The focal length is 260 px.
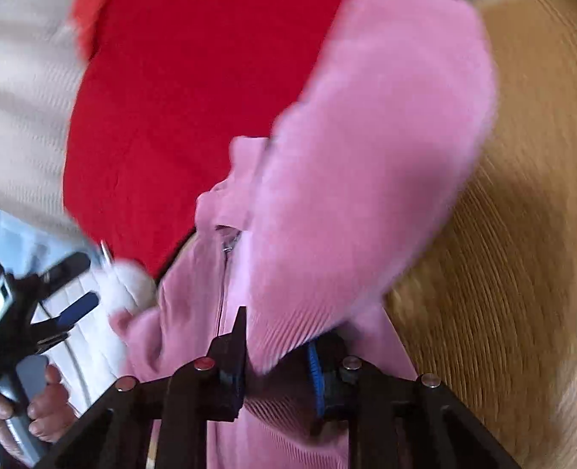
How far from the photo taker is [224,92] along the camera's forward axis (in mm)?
326

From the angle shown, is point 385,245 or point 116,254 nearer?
point 385,245

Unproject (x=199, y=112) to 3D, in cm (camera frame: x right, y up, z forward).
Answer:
(-13.5, 19.0, 35.7)

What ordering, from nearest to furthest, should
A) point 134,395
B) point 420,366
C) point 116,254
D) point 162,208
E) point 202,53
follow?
point 134,395, point 420,366, point 202,53, point 162,208, point 116,254

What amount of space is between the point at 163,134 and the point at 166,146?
0.023 m

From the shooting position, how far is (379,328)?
96mm

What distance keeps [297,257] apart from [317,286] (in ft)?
0.048

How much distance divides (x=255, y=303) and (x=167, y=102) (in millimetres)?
410

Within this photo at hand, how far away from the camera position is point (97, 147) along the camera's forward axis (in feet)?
1.608

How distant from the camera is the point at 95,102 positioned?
0.424 meters

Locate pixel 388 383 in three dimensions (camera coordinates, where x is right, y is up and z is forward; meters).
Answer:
(0.032, -0.046, 0.068)

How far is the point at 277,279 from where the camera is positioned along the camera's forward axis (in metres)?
0.108

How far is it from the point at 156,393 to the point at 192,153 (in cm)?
39.8

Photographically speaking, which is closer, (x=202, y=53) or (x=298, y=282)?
(x=298, y=282)

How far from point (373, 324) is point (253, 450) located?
0.318 feet

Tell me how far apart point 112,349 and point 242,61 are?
60.8 centimetres

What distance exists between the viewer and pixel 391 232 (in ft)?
0.355

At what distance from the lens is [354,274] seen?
4.08 inches

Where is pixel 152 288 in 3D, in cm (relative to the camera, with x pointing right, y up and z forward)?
(-33.9, -13.3, 58.3)

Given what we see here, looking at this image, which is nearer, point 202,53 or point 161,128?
point 202,53

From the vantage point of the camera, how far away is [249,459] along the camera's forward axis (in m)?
0.104

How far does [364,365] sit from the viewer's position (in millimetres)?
77

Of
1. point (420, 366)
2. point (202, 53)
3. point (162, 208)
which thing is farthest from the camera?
point (162, 208)
